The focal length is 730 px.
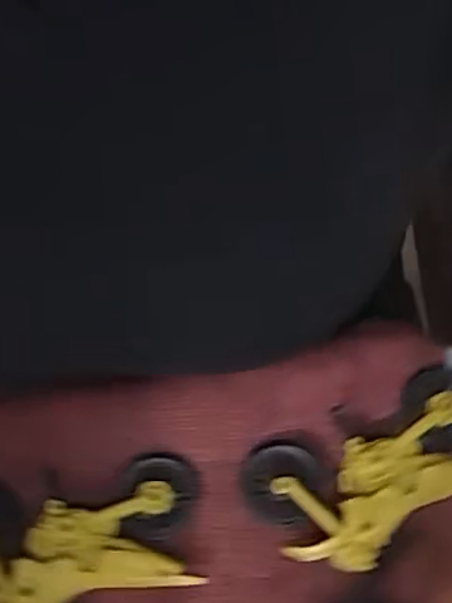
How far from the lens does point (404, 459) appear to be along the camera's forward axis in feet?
1.088

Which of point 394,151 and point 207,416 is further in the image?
point 207,416

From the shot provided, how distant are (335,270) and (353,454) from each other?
0.280 feet

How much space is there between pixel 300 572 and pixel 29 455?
0.139 m

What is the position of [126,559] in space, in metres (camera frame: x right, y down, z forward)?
(-0.044, 0.115, 0.329)

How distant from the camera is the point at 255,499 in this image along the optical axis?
34.1 centimetres

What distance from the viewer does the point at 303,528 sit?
1.101ft

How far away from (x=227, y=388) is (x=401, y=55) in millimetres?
172

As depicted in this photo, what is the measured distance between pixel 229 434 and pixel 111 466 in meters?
0.058

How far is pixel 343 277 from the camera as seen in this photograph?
0.325 metres

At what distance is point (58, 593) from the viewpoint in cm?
32.1

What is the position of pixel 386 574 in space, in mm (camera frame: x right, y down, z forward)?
(73, 125, 332)

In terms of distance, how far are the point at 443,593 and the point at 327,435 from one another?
87 millimetres

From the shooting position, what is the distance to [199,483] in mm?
345

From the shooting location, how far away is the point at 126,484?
1.131 ft

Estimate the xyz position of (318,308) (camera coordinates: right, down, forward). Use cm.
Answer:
(4.2, 0.3, 33.0)

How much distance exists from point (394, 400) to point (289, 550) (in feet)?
0.283

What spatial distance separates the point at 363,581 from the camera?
33.1cm

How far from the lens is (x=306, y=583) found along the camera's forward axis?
1.092 ft
